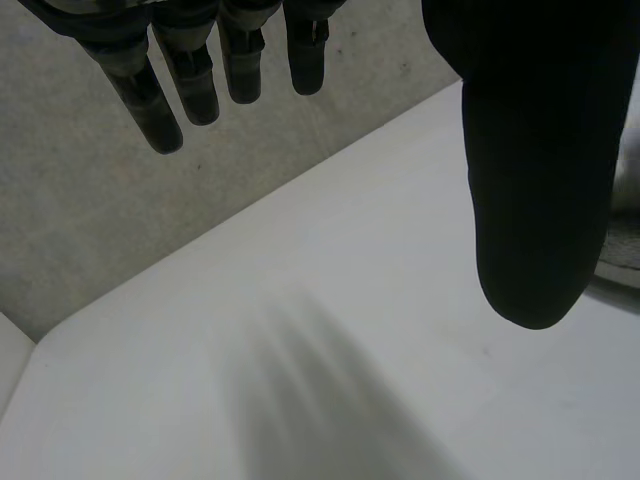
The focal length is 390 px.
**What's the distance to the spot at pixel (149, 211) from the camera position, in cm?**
Approximately 62.5 cm.

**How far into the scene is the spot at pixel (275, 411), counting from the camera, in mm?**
Approximately 280 mm.

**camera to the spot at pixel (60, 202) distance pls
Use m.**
Approximately 0.572 m.

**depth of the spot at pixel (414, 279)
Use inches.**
Approximately 13.1 in.

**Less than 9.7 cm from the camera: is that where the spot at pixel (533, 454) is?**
No.

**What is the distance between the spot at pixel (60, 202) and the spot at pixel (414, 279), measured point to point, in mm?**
Approximately 528 mm.

